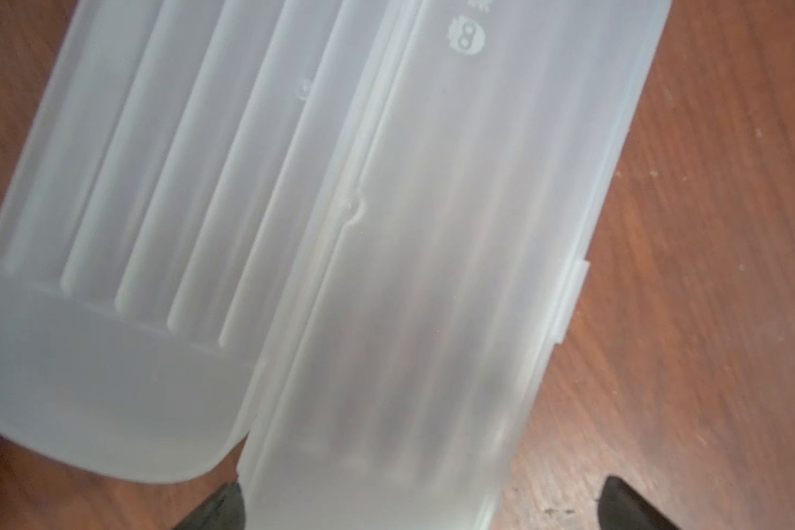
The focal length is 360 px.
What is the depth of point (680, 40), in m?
0.132
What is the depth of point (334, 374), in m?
0.114
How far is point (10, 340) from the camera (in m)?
0.104
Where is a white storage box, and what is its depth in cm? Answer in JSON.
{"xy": [299, 216], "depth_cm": 11.2}
